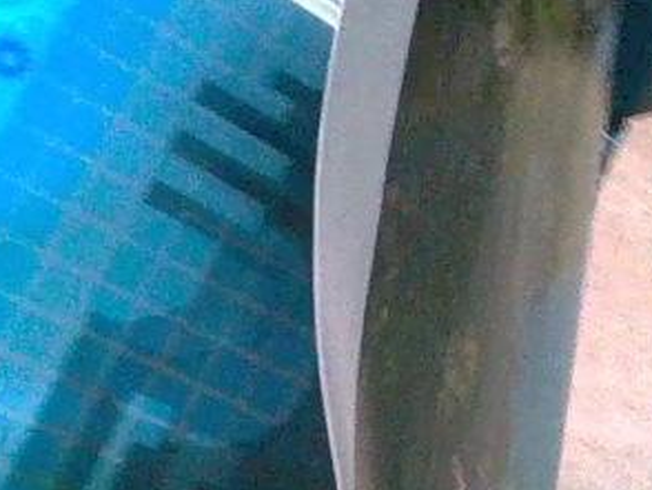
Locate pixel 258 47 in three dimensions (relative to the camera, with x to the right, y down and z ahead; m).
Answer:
(-0.051, -0.150, 0.697)

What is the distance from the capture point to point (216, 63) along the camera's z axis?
687 millimetres

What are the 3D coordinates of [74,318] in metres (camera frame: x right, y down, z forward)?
(-0.184, 0.055, 0.644)

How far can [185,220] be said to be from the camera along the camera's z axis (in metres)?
0.67

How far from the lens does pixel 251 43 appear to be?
0.70 m

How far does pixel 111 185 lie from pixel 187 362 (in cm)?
14.3

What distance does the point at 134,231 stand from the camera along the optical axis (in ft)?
2.17

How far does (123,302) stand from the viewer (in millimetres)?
655

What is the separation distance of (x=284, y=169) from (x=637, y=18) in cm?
27.8

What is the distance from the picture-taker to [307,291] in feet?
2.30

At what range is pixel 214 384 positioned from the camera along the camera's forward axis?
26.44 inches

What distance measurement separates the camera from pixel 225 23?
2.265ft

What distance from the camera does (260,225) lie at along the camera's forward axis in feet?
2.26

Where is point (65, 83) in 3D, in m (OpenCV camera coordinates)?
(-0.187, -0.114, 0.653)

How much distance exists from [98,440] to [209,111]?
26.1 cm

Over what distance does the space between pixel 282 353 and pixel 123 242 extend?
14.9 cm
